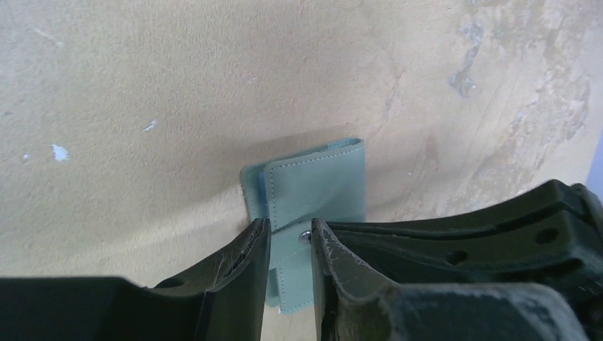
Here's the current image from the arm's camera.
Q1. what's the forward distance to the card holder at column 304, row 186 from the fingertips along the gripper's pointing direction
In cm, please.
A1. 2.9

